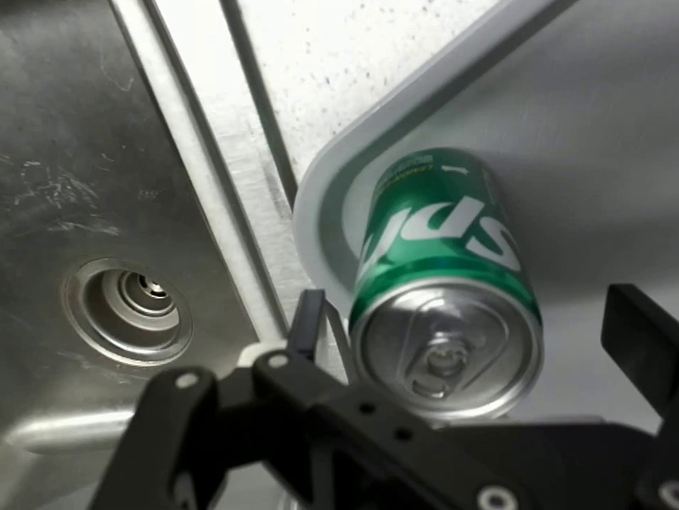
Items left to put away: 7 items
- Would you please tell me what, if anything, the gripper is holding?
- The gripper does not appear to be holding anything, as its jaws are open.
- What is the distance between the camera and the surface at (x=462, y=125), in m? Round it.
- 0.21 m
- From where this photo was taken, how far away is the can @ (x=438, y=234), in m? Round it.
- 0.15 m
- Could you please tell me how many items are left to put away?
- There are 7 items left to put away.
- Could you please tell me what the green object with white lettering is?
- It is a can of Sprite.
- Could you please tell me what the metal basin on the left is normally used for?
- It is a sink, normally used for washing things such as dishes and draining away the water.
